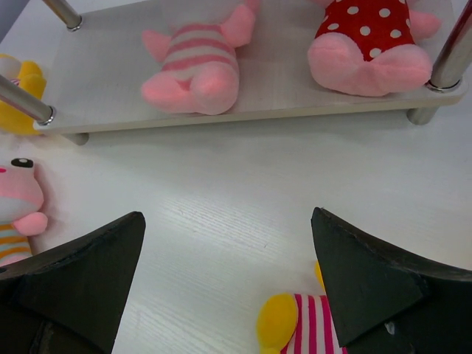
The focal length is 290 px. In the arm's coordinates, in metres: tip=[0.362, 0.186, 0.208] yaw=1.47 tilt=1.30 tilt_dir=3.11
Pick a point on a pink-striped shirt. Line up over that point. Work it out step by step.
Pink-striped shirt: pixel (313, 337)
Going straight down, the gripper lands at: (278, 263)
Offset right in the picture ≈ 0.033 m
Offset up in the picture ≈ -0.065 m
Picture right, in the arm's axes = (cos(yaw), sin(yaw)) = (cos(1.47), sin(1.47)) = (0.101, 0.995)
Picture up, in the arm's axes = (-sin(yaw), cos(yaw)) = (-0.995, 0.101)
Move = offset right · picture right + offset up · picture up = 0.033 · (0.101, 0.995) + (-0.065) · (-0.995, 0.101) = (0.068, 0.026) m
Goal = tip + move = (0.362, 0.186) + (0.068, 0.026) = (0.430, 0.212) m
Distance to move = √(0.068² + 0.026²) = 0.073 m
Lined up before the move (within 0.02 m)? 0.073 ≥ 0.02, so no
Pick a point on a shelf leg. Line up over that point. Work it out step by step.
Shelf leg: pixel (453, 62)
Going straight down, the gripper lands at: (278, 263)
Offset right in the picture ≈ 0.168 m
Offset up in the picture ≈ 0.138 m
Picture right, in the arm's axes = (cos(yaw), sin(yaw)) = (cos(1.47), sin(1.47)) = (0.101, 0.995)
Picture up, in the arm's axes = (-sin(yaw), cos(yaw)) = (-0.995, 0.101)
Move = offset right · picture right + offset up · picture up = 0.168 · (0.101, 0.995) + 0.138 · (-0.995, 0.101) = (-0.120, 0.181) m
Goal = tip + move = (0.362, 0.186) + (-0.120, 0.181) = (0.242, 0.367) m
Distance to move = √((-0.120)² + 0.181²) = 0.217 m
Lined up before the move (within 0.02 m)? 0.217 ≥ 0.02, so no
